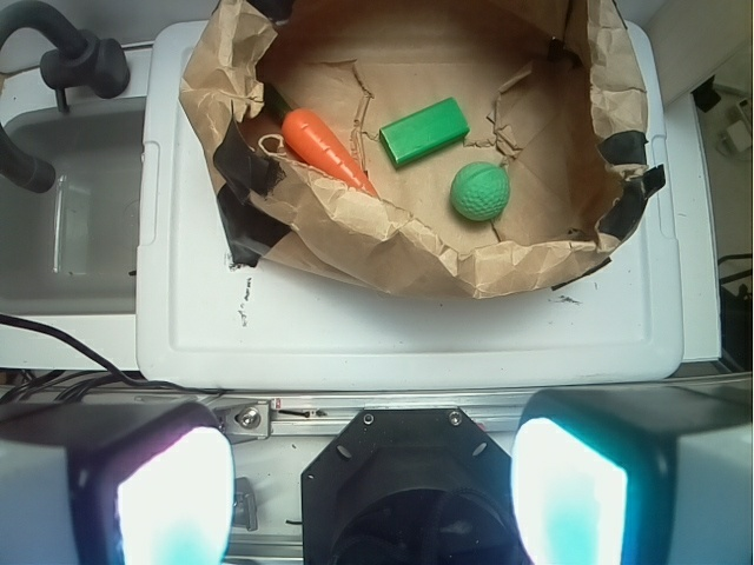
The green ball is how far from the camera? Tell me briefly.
Around 25.5 centimetres.
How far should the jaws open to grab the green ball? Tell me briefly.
Around 3.9 centimetres across.
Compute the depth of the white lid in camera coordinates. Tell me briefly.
Around 28.3 centimetres.
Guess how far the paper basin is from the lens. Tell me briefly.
Estimated at 17.6 centimetres.
